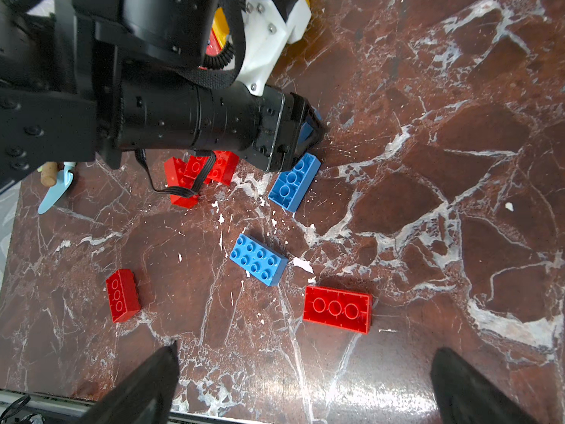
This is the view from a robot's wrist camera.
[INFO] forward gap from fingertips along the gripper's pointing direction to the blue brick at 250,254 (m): 0.185
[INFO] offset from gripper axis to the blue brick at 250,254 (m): 0.061 to the left and 0.089 down
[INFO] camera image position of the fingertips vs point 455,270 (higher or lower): lower
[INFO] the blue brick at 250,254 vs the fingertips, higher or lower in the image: higher
